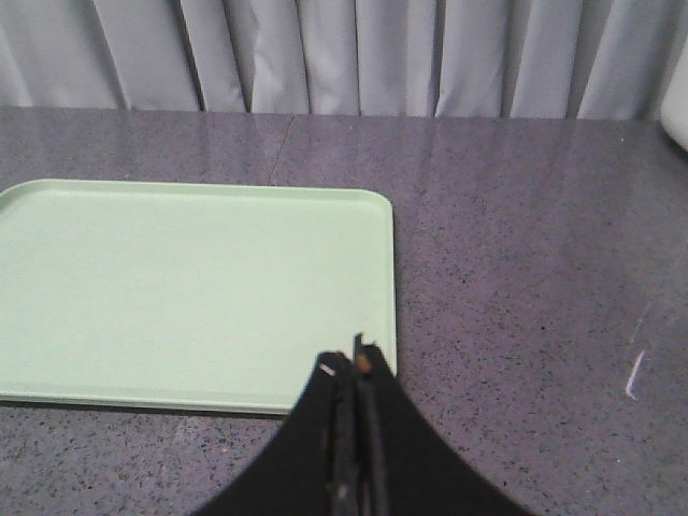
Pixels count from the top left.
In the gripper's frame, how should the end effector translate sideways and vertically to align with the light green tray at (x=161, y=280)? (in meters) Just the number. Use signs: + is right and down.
-0.146, 0.102
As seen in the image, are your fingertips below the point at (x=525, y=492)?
No.
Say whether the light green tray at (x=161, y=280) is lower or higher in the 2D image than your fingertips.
Higher.
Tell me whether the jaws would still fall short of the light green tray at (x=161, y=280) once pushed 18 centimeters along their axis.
Yes.
